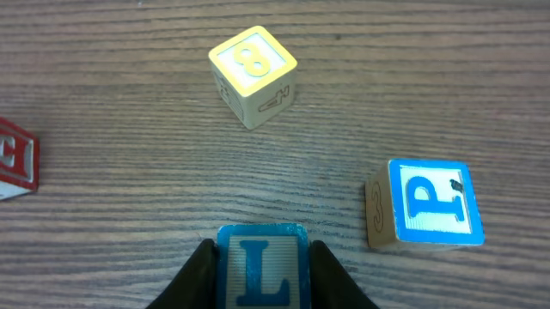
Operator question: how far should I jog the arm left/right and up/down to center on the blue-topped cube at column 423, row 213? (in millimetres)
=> 52 to the right, 13 up
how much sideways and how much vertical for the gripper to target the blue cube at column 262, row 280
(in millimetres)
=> 3 to the left, 1 down
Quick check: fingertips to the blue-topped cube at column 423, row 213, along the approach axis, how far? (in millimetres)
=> 7
